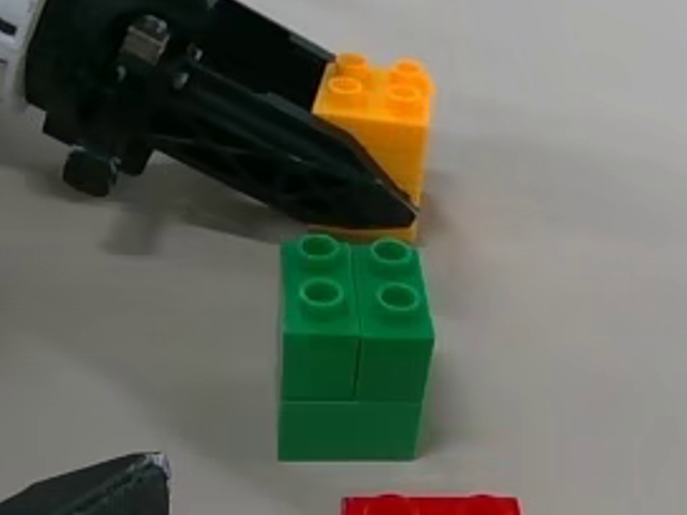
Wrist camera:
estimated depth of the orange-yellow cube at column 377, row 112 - 27.9cm
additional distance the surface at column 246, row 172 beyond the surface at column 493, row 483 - 5.1cm
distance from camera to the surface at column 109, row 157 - 27.1cm
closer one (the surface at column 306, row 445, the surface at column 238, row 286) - the surface at column 306, row 445
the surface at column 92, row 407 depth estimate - 22.8cm
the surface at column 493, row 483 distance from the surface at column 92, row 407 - 9.2cm
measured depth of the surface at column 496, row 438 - 23.0cm
